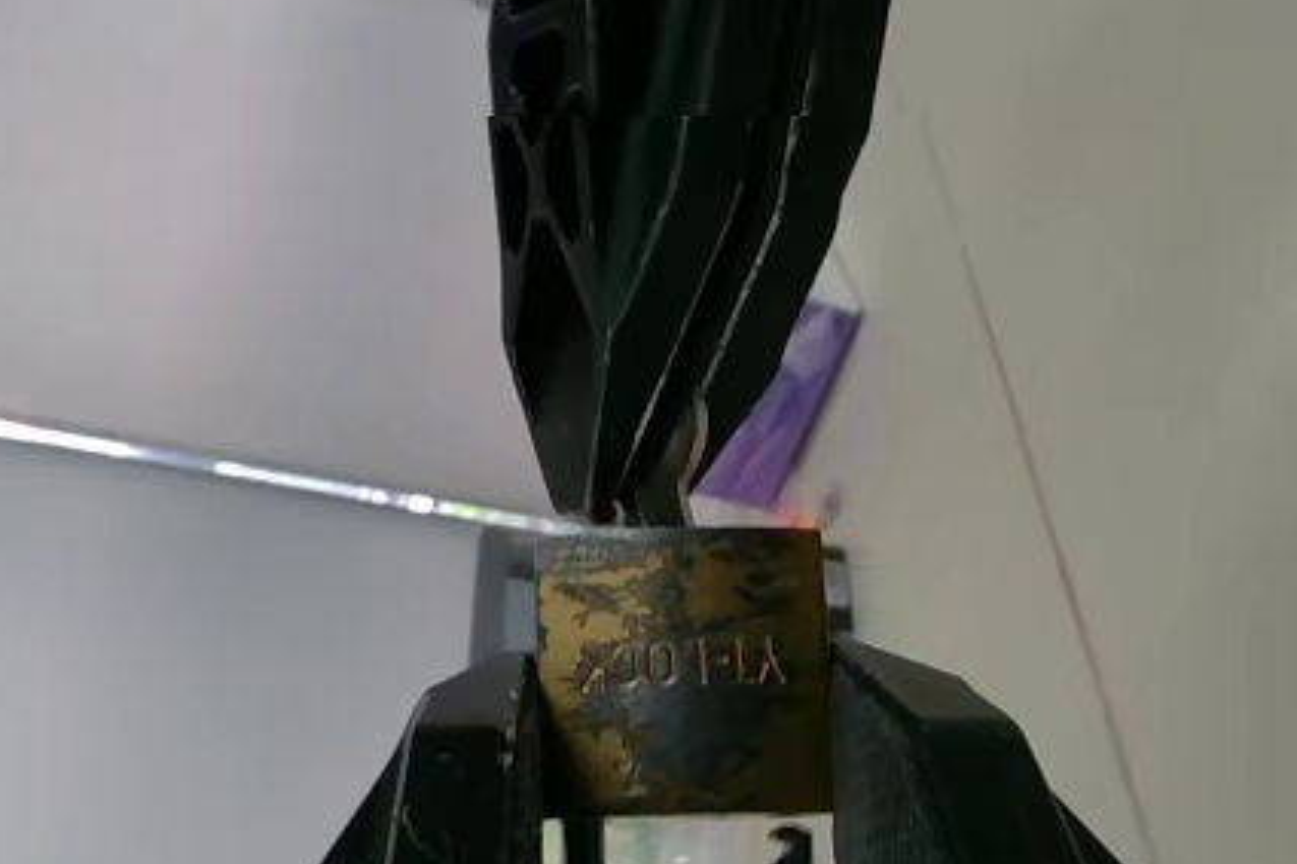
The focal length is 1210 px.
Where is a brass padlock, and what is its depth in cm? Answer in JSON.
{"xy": [685, 654], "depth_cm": 9.7}
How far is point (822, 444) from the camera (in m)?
0.55
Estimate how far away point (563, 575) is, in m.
0.10
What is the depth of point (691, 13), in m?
0.10
